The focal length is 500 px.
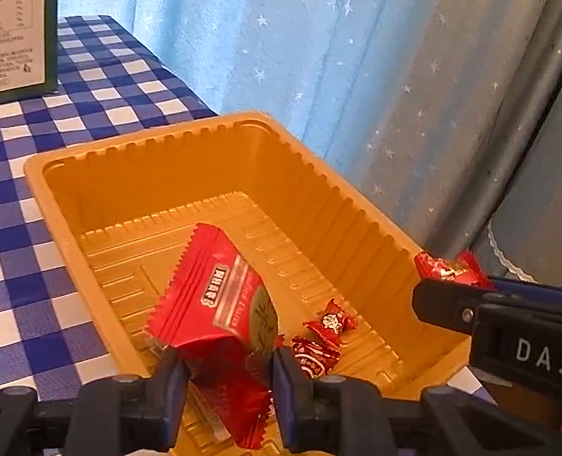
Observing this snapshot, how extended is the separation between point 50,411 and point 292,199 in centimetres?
32.8

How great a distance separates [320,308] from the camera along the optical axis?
0.365 meters

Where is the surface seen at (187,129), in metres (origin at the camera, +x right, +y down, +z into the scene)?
(-0.073, -0.079, 0.388)

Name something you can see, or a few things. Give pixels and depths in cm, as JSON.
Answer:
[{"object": "red candy", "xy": [449, 268], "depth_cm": 21.7}, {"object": "red snack packet", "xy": [229, 311], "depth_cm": 14.0}, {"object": "orange tray", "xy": [179, 138], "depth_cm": 38.2}, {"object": "green box", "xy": [2, 15], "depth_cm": 40.3}]

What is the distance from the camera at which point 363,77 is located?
3.485ft

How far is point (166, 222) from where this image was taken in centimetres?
39.3

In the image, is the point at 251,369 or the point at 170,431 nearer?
the point at 170,431

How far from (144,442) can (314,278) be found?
0.972ft

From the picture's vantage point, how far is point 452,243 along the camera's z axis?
53.45 inches

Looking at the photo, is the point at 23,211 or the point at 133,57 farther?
the point at 133,57

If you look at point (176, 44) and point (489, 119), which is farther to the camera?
point (489, 119)

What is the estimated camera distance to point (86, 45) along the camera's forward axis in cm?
61.3

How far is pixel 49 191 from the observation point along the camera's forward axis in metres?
0.295

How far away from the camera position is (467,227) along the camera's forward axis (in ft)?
4.273

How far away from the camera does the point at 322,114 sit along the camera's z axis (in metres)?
1.056

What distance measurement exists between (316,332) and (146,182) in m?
0.173

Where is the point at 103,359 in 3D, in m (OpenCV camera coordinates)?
(-0.110, 0.082, 0.290)

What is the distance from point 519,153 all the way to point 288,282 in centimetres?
100.2
